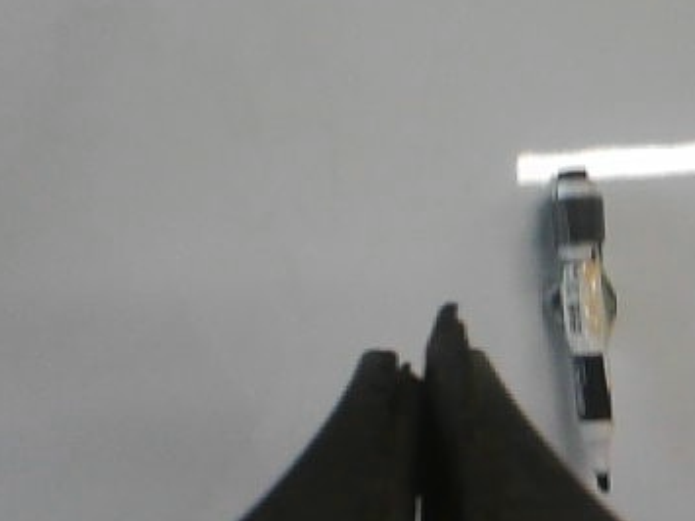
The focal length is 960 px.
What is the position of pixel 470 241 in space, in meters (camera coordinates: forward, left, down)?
(0.418, -0.054, -0.008)

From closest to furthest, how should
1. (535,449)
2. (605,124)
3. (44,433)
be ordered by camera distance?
(535,449)
(605,124)
(44,433)

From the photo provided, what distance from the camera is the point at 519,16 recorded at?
411mm

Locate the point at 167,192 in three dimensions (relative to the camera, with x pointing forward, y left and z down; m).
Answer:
(0.431, 0.079, -0.030)

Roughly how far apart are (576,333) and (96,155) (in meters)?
0.223

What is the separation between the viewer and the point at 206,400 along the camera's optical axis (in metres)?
0.433

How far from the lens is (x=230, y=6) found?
425mm

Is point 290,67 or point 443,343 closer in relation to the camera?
point 443,343

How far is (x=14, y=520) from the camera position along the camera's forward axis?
1.460ft

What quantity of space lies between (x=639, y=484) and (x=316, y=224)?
18.0 cm

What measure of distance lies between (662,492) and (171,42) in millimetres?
291

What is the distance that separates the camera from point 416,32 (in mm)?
416

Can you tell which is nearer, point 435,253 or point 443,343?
point 443,343

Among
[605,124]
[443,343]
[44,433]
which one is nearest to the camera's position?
[443,343]

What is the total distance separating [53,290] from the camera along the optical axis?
439 millimetres

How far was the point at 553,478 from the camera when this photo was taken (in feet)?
0.298

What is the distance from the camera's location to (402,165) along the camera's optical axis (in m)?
0.419

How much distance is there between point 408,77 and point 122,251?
0.147 meters

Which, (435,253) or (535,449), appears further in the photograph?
(435,253)

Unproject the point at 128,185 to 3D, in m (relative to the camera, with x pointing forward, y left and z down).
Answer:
(0.433, 0.096, -0.034)

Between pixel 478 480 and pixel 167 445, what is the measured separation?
364 mm

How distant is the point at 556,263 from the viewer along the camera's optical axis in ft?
1.360

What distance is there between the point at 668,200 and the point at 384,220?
4.89 inches
